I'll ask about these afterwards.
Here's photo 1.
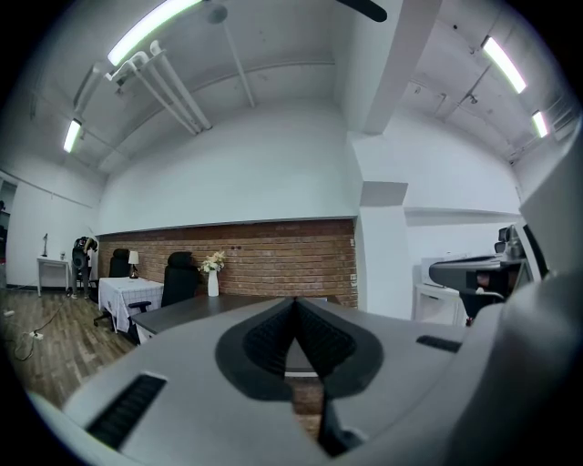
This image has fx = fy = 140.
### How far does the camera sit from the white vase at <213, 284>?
The camera is 1.09 m from the white vase at <213, 284>.

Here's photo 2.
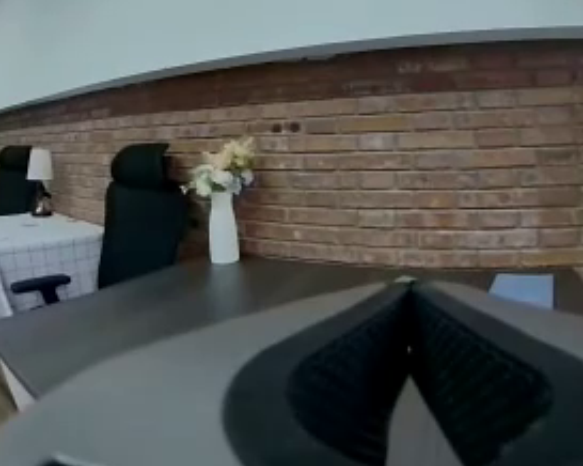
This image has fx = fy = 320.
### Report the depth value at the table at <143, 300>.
Looks like 0.87 m.

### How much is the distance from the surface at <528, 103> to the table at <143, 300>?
I'd say 1.14 m.

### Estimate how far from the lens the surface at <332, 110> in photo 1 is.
1.31 m from the camera.

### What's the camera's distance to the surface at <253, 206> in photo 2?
Around 1.19 m.

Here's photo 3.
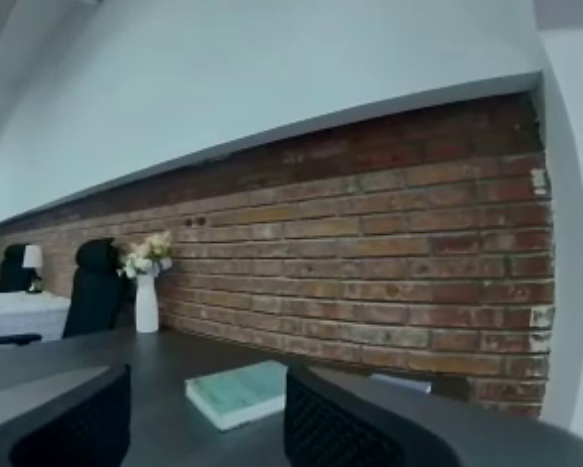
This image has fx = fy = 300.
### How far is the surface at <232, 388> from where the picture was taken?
The surface at <232, 388> sits about 0.59 m away.

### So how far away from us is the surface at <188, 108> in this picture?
0.96 m, roughly.

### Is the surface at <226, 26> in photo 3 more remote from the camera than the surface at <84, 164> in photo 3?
no

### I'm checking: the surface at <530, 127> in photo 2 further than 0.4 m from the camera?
yes

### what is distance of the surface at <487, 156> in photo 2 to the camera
Estimated at 0.76 m.

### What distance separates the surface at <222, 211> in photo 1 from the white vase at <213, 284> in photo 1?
My estimate is 0.67 m.

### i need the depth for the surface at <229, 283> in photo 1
Somewhere near 1.19 m.

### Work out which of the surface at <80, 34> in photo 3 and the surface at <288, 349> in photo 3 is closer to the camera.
It looks like the surface at <288, 349> in photo 3 is nearer.

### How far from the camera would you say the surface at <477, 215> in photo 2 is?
That's 0.81 m.

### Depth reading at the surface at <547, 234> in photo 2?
Maybe 0.72 m.

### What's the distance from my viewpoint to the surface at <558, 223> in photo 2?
0.70 m from the camera.

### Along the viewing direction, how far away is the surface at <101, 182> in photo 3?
Maybe 1.22 m.

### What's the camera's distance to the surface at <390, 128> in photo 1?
Close to 1.20 m.

